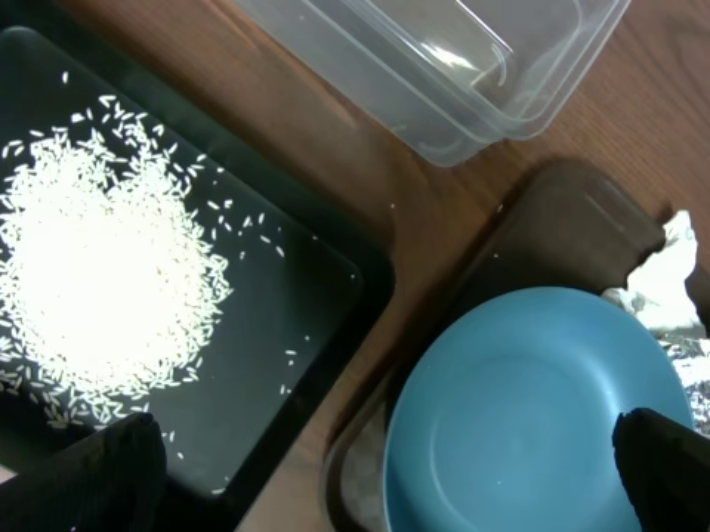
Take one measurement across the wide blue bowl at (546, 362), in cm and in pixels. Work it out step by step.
Real size ≈ 18.8 cm
Edge pixels: (395, 410), (690, 410)
Size in the image = 690 - 395 = 295 px
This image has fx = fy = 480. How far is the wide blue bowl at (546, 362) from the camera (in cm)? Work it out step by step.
Depth = focal length · real size / size in the image = 480 · 18.8 / 295 = 30.6 cm
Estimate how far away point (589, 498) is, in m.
0.32
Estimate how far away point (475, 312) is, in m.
0.28
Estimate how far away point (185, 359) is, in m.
0.27
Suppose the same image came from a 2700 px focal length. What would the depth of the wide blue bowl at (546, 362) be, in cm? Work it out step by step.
Depth = focal length · real size / size in the image = 2700 · 18.8 / 295 = 172.1 cm
